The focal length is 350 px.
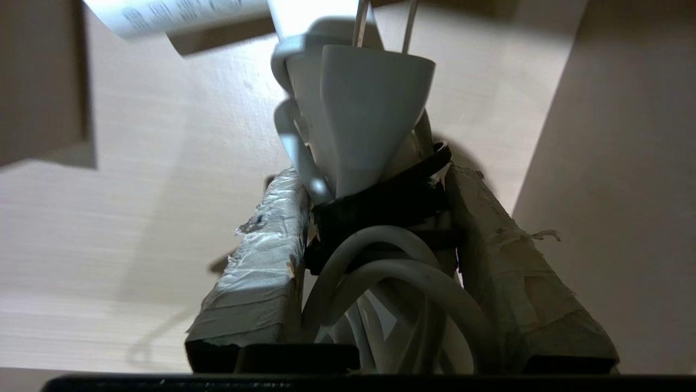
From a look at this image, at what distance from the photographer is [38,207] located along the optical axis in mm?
190

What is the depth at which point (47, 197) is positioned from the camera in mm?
189
